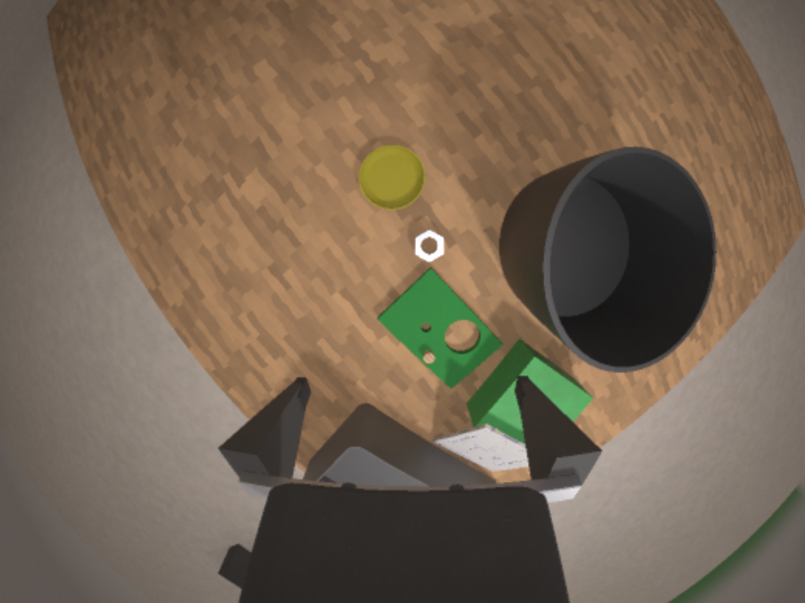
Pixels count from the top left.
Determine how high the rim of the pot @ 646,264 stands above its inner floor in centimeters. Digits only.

12.6

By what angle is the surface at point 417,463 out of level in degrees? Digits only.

90

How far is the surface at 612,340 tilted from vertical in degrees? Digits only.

1

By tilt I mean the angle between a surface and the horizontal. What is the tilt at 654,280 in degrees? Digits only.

88

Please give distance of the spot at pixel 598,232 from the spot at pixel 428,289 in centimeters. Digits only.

19.2

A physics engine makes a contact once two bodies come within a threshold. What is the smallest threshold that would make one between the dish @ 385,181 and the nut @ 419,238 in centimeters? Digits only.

3.0

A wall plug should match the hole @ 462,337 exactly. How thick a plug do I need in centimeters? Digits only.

3.7

